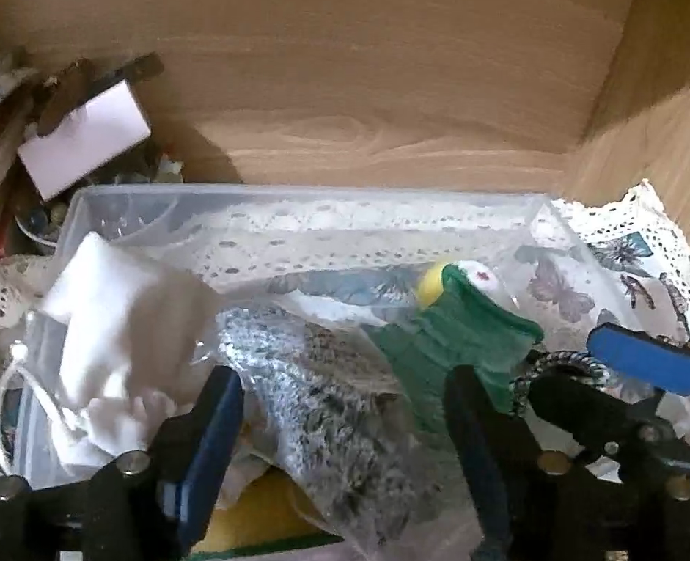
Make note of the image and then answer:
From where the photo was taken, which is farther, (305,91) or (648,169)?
(648,169)

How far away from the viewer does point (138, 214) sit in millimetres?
191

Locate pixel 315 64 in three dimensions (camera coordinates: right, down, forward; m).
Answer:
(-0.017, -0.124, 0.239)

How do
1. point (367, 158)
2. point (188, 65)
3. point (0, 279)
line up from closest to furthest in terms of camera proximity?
1. point (0, 279)
2. point (188, 65)
3. point (367, 158)

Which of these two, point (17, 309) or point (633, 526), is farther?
point (17, 309)

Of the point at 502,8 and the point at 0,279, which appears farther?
the point at 502,8

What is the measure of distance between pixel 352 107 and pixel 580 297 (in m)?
0.18

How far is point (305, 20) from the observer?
0.22m

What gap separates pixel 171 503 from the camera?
7.3 centimetres

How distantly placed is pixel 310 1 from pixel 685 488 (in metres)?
0.26

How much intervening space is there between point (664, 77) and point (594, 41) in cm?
9.3

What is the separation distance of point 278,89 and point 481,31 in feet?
0.45

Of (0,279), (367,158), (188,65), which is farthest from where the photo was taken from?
(367,158)

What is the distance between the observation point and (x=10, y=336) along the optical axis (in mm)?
162

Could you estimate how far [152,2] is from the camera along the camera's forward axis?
0.18 meters

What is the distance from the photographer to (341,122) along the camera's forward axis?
26.8 centimetres

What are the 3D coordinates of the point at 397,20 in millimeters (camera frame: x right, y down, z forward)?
(31, -153, 235)

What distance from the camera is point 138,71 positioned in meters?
0.20

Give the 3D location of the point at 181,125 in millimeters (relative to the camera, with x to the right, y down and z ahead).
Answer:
(-93, -88, 235)

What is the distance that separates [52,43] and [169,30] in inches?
2.57

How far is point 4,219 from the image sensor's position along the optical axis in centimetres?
17.8

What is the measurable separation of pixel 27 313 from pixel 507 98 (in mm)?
326

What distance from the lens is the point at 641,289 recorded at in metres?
0.28
